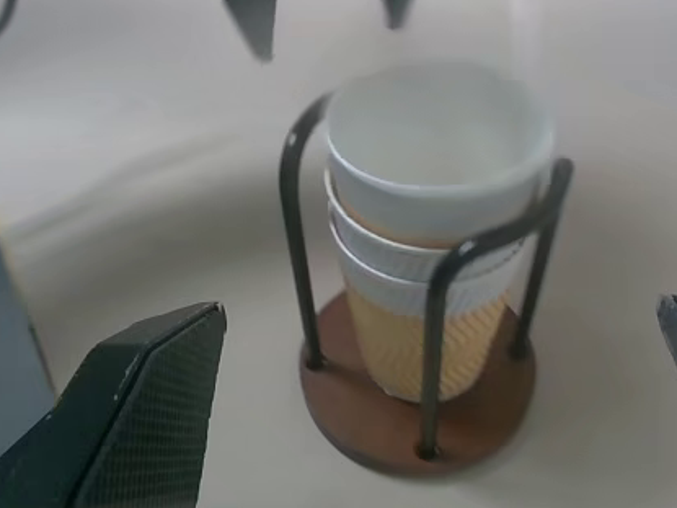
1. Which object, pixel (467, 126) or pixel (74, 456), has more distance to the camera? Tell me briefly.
The more distant is pixel (467, 126).
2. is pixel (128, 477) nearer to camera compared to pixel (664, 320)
yes
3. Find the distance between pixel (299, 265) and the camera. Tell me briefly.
Its depth is about 237 mm.
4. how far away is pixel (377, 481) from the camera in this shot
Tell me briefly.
It's 252 mm away.
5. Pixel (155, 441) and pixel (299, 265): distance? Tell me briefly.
165 mm
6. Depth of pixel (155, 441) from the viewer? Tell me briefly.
74 mm.
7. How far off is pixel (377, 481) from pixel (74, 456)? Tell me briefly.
Best guess: 206 mm.
